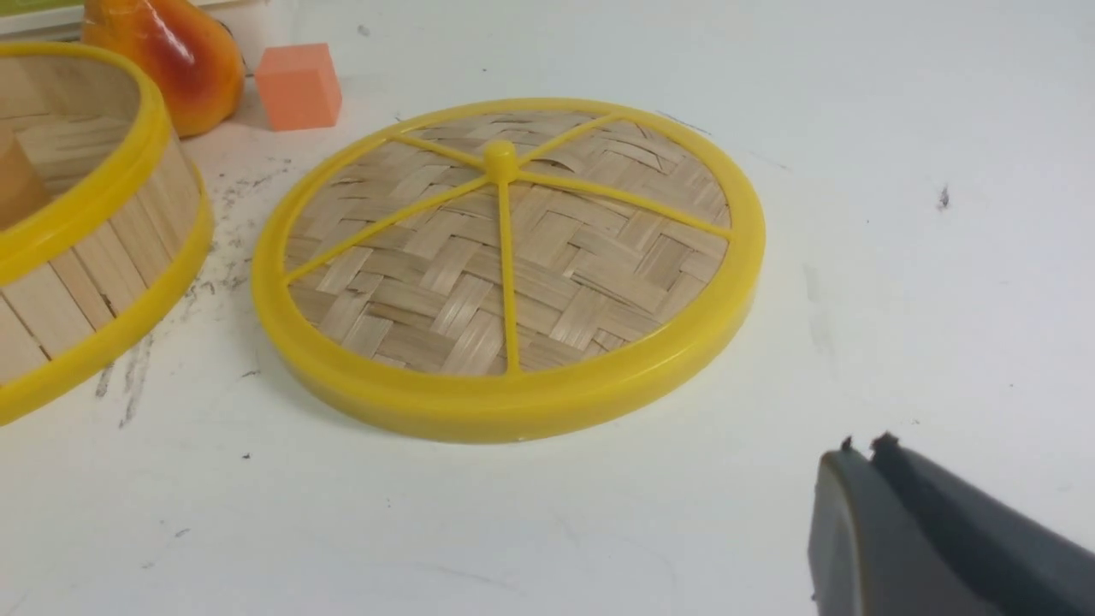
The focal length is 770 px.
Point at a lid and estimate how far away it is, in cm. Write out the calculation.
Location: (507, 259)
Edge pixels: (256, 304), (763, 235)
Size in the image = sqrt((763 - 256)^2 + (304 - 235)^2) = 512 px
True size: about 21.1 cm
Distance from the camera = focal length * true size / size in the image = 770 * 21.1 / 512 = 31.7 cm
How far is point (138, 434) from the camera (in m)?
0.300
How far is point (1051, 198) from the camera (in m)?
0.349
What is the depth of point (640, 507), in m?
0.255
